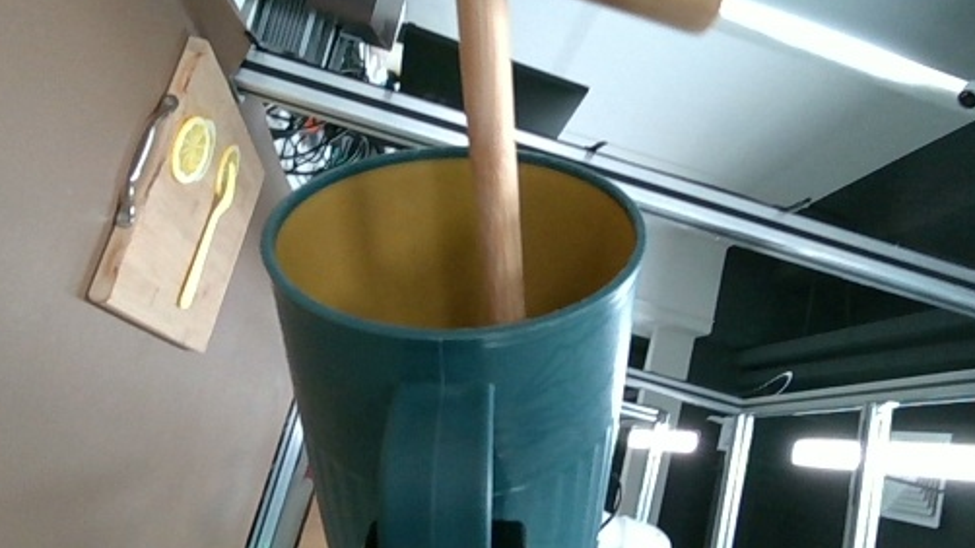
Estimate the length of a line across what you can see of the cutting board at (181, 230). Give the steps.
True size ≈ 24.1 cm
Endpoints: (143, 327), (234, 99)
Size in the image = √((234 - 143)² + (327 - 99)²) = 245 px
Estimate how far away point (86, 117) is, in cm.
51.0
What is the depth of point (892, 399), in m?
1.33
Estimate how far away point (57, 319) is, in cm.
54.9
